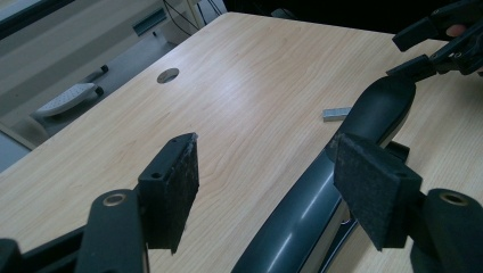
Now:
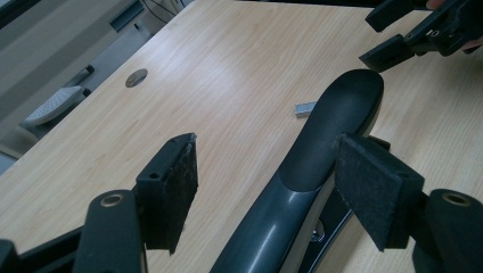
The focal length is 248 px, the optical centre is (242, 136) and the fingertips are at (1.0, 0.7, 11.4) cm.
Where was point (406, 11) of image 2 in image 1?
[428, 36]
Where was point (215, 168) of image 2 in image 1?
[246, 159]
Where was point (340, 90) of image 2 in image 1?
[378, 90]
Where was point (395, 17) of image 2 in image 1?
[419, 40]
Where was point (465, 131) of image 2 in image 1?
[476, 142]
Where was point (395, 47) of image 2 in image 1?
[420, 64]
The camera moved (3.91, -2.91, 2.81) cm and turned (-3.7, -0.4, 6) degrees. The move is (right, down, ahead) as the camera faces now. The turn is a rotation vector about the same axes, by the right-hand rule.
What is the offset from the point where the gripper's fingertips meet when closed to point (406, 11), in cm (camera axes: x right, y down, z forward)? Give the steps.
In image 1: (428, 36)
Lens distortion: small
Without the rotation = (428, 36) rotated by (3.7, 0.4, -6) degrees = (424, -4)
Shift in x = 424 - 406 = 18 px
Pixels from centre = 424 - 242 = 182 px
Depth = (focal length × move right - pixels from centre × move ahead) / shift = (248 × 3.91 - 182 × 2.81) / 18 = (969.68 - 511.42) / 18 = 458.26 / 18 = 25.5 cm
Right of the camera ≈ 17.1 cm
Down from the camera ≈ -13.0 cm
From the fingertips = (right, down, depth) - fingertips = (17.1, -13.0, 25.5) - (1.0, 0.7, 11.4) = (16.1, -13.7, 14.1) cm
If I closed now, would that point be between the fingertips? no
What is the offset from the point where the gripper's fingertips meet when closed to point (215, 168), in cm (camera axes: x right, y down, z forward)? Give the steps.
In image 1: (246, 159)
Lens distortion: small
Without the rotation = (246, 159) rotated by (3.7, 0.4, -6) degrees = (249, 142)
Shift in x = 249 - 215 = 34 px
Pixels from centre = 249 - 242 = 7 px
Depth = (focal length × move right - pixels from centre × move ahead) / shift = (248 × 3.91 - 7 × 2.81) / 34 = (969.68 - 19.67) / 34 = 950.01 / 34 = 27.9 cm
Right of the camera ≈ -2.9 cm
Down from the camera ≈ 3.7 cm
From the fingertips = (right, down, depth) - fingertips = (-2.9, 3.7, 27.9) - (1.0, 0.7, 11.4) = (-3.9, 3.0, 16.5) cm
If I closed now, would that point be between the fingertips? no
